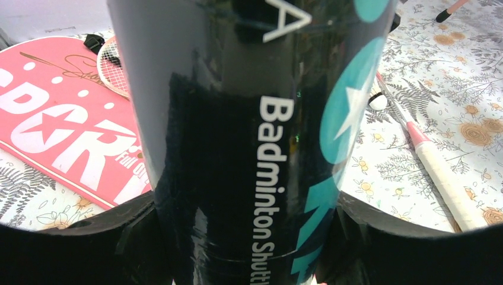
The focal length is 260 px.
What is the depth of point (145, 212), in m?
0.088
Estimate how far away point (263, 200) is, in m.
0.066
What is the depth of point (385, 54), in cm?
51.5
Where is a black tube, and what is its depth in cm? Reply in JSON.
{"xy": [250, 77], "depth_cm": 5.0}
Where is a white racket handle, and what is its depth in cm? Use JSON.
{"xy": [468, 218], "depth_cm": 29.4}
